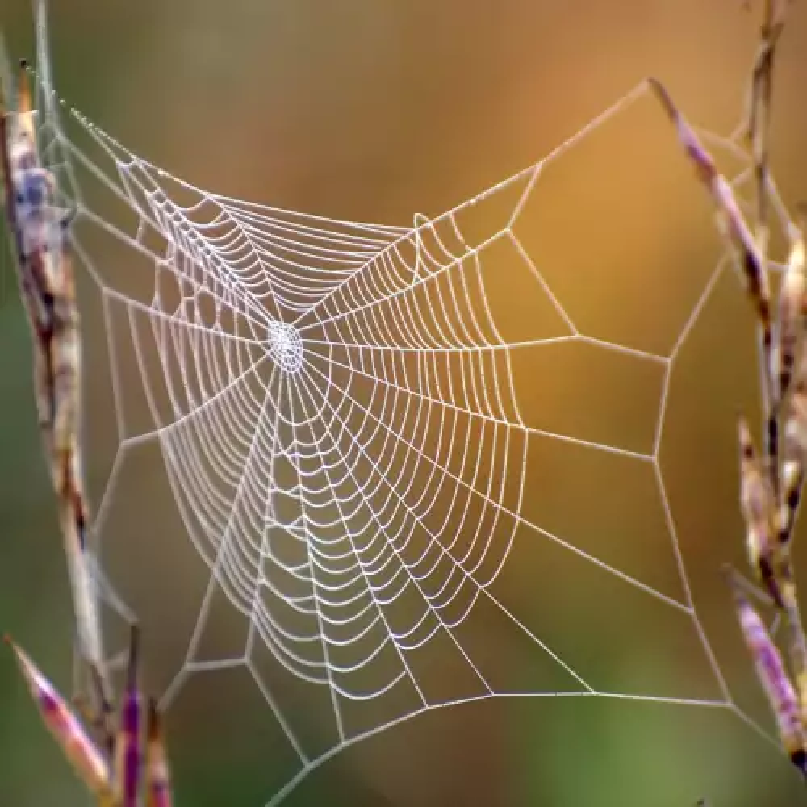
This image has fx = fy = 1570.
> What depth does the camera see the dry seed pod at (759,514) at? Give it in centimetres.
around 10.0 centimetres
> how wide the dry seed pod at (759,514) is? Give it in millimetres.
around 2 millimetres
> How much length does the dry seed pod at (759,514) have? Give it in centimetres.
around 1.2 centimetres
